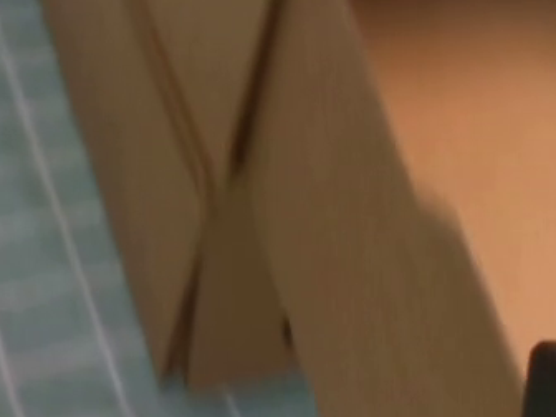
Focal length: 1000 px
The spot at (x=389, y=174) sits 264 mm from the camera.
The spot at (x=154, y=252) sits 451 mm from the camera.
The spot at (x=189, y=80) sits 378 mm from the camera.
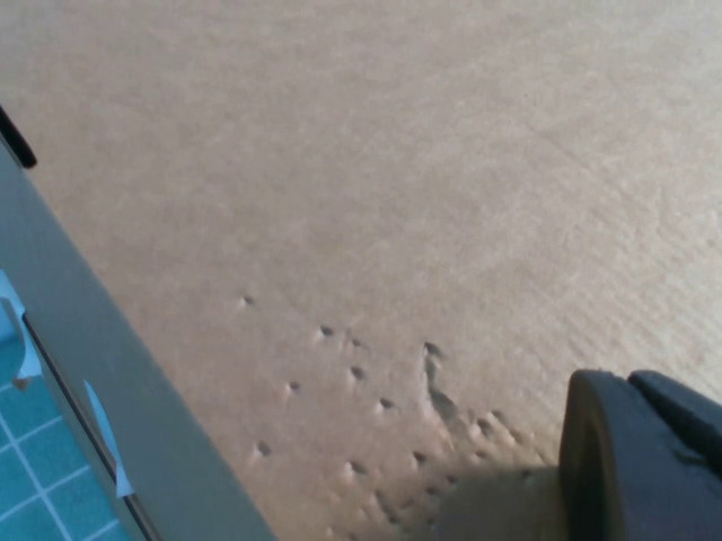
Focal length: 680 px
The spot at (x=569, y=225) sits 155 mm from the camera.
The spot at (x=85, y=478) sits 400 mm from the camera.
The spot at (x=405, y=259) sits 145 mm from the camera.
